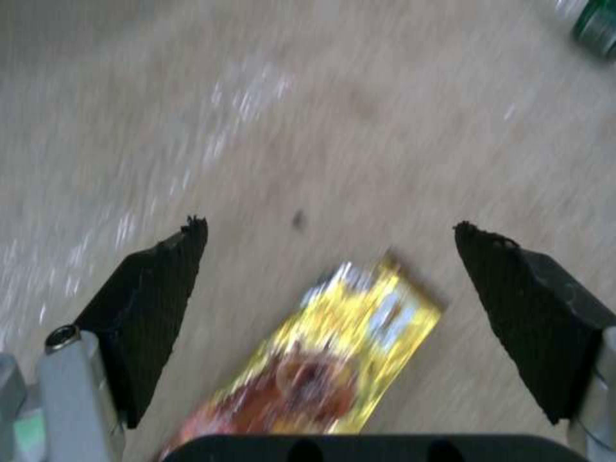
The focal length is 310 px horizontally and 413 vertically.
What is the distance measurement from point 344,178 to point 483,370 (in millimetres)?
143

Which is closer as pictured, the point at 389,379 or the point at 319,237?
the point at 389,379

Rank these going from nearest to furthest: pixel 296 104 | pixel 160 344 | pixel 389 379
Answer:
pixel 160 344 → pixel 389 379 → pixel 296 104

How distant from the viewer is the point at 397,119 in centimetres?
28.2

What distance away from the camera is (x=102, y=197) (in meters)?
0.223

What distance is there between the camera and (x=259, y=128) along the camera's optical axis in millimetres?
260

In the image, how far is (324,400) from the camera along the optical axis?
18.1 centimetres

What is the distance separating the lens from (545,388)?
0.083 m

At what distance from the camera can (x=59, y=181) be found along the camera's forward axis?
0.223m

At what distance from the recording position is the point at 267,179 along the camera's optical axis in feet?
0.799

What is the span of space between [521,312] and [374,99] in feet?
0.739

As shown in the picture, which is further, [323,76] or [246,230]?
[323,76]

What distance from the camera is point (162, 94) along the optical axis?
0.260 meters

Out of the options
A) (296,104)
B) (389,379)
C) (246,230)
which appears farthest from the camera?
(296,104)

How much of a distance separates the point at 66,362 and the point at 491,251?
0.385 ft

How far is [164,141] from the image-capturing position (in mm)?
245

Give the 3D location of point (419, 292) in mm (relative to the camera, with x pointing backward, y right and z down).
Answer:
(-211, 74, 31)

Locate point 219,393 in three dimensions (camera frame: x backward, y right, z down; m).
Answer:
(-0.185, -0.053, 0.072)

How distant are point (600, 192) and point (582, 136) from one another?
4.9cm

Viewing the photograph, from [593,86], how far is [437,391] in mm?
322

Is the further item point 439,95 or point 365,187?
point 439,95

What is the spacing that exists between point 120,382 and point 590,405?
0.108 metres

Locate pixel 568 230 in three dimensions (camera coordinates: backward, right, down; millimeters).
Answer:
(-264, 219, -1)
